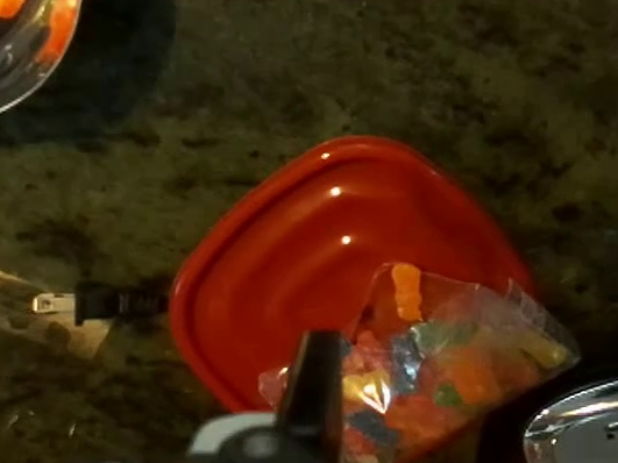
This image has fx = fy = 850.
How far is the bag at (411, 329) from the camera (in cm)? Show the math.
True size ≈ 8.3 cm
Edges: (377, 273), (471, 424)
Size in pixels = √((471 - 377)² + (424 - 273)²) = 178 px
Distance = focal length · true size / size in pixels = 850 · 8.3 / 178 = 39.6 cm
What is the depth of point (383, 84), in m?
0.37
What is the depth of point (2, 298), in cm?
40.8
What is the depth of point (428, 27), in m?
0.36
